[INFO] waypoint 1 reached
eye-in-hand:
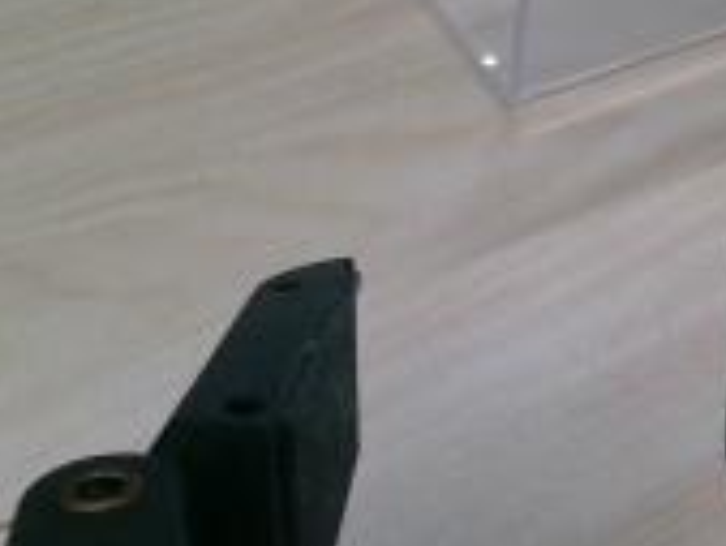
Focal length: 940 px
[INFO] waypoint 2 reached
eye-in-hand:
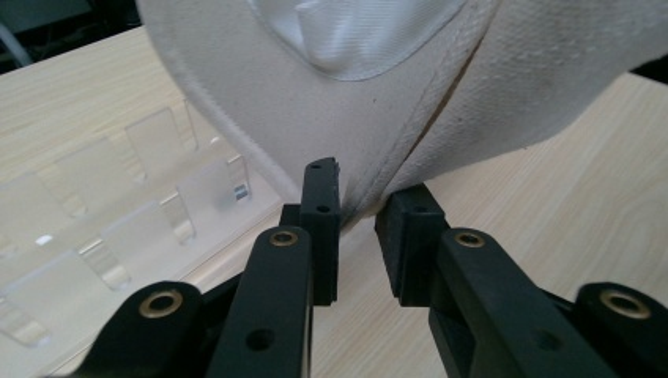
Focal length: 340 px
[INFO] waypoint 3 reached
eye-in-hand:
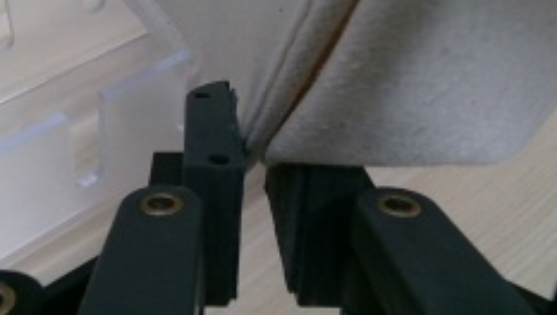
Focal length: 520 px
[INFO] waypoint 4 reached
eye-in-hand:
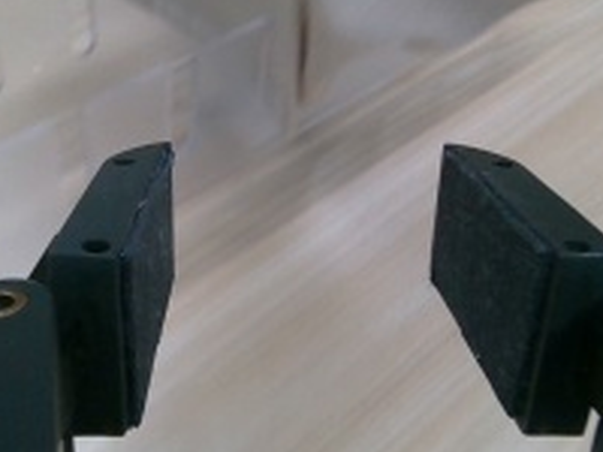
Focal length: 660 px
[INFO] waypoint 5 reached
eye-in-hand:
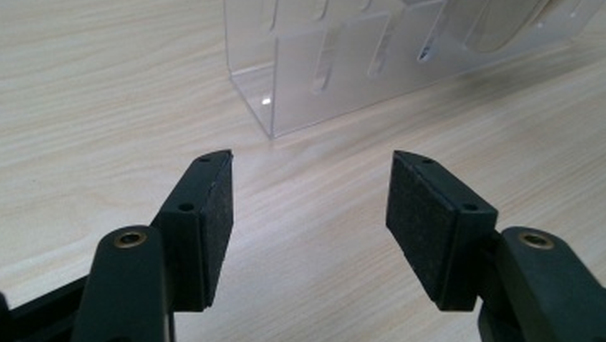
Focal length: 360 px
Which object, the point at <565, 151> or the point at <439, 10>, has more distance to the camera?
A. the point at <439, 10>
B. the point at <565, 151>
B. the point at <565, 151>
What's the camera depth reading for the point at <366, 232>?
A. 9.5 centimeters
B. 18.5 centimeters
B. 18.5 centimeters
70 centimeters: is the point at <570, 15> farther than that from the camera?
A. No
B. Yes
A. No
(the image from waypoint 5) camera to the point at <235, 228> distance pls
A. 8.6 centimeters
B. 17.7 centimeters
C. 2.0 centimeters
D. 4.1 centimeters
B. 17.7 centimeters
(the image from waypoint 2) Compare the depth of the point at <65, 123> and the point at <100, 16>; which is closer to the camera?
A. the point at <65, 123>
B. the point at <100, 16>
A. the point at <65, 123>
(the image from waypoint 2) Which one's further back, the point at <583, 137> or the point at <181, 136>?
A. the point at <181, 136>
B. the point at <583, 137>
B. the point at <583, 137>
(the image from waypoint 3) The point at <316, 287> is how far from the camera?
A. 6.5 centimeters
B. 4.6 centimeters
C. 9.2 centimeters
C. 9.2 centimeters
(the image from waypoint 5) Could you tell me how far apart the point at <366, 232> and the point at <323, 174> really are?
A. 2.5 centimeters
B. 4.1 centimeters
B. 4.1 centimeters
